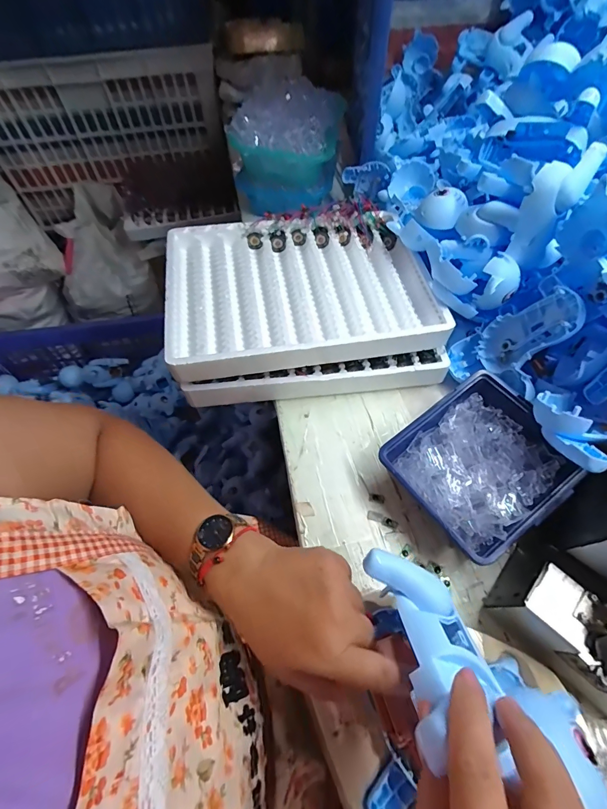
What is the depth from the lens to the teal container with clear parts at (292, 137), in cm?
67.8
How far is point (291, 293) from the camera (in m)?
0.47
